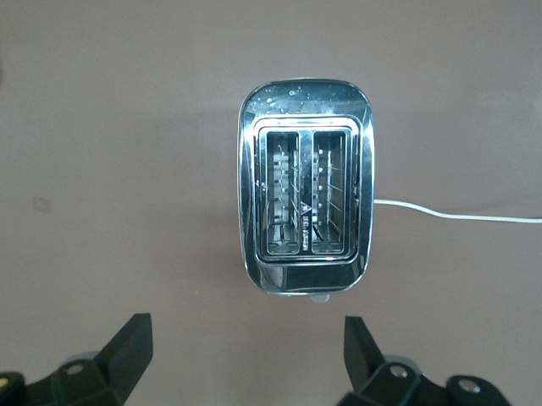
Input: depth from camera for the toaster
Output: 379 mm
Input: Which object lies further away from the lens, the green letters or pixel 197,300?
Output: Not in this picture
